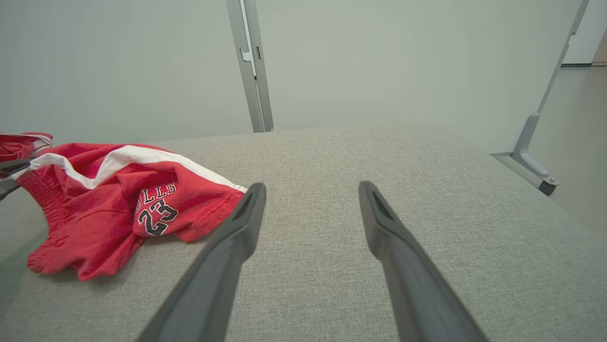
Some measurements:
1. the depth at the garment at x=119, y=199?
Around 225 millimeters
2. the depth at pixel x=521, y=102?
Around 810 millimeters
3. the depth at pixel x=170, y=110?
Around 761 millimeters
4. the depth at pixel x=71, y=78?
Around 684 millimeters
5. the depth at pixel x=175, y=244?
Around 237 millimeters
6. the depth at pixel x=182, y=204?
Around 229 millimeters
